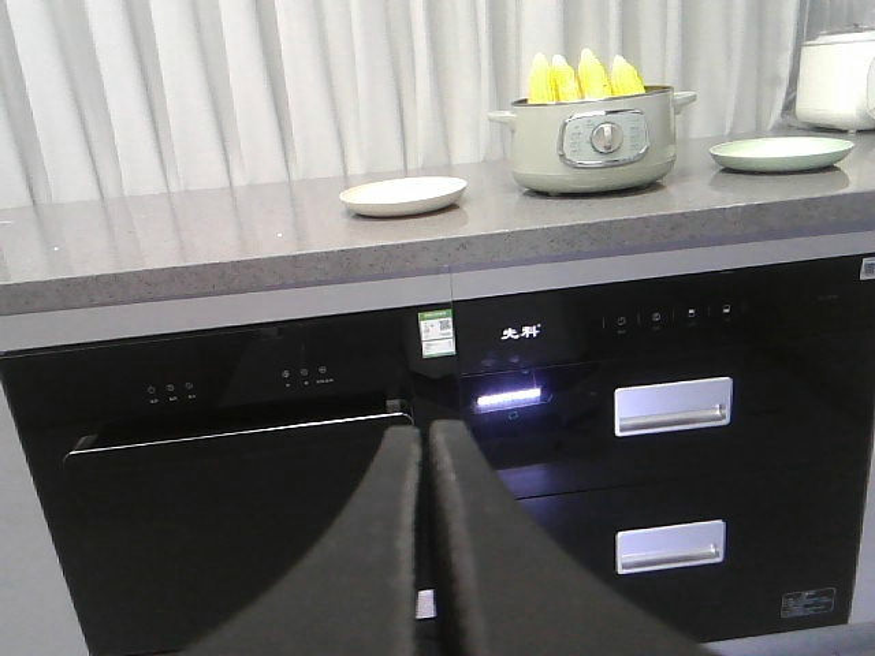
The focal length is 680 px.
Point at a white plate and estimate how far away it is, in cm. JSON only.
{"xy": [427, 198], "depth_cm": 95.5}
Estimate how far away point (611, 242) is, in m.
0.855
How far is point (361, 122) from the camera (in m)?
1.407
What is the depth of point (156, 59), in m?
1.367
